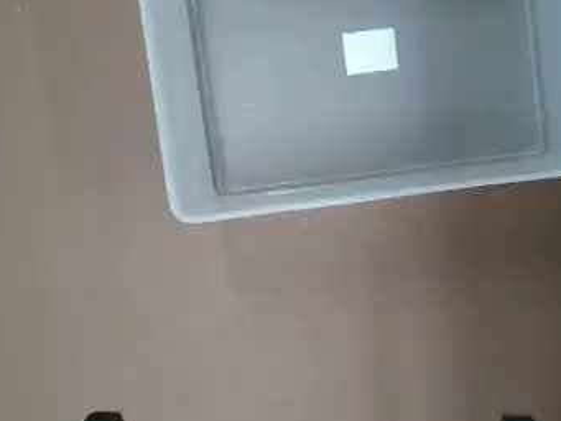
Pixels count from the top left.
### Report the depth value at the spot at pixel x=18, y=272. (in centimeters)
Estimated at 60.9 cm.

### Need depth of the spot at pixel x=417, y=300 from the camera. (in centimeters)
It's about 56.8 cm away.

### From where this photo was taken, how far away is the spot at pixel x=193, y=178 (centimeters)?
The depth is 52.8 cm.

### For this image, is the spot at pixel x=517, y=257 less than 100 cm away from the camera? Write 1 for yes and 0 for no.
1

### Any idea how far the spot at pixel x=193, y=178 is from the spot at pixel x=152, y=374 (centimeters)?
19.8 cm or so.

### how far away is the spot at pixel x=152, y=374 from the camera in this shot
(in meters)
Estimated at 0.602 m.

